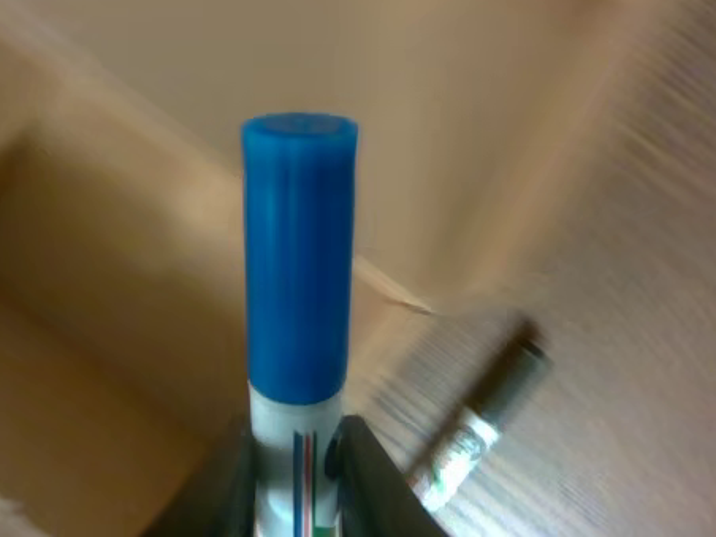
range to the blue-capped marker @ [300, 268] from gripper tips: 0.041 metres
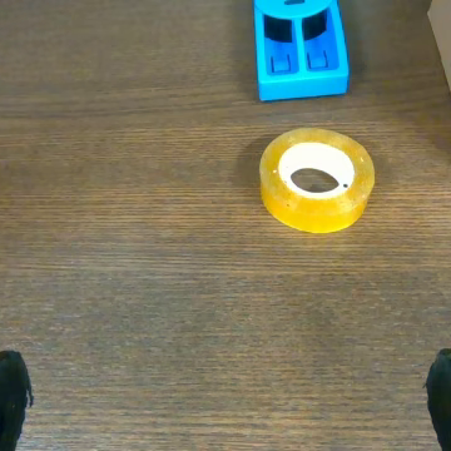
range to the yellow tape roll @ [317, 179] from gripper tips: 0.147 metres
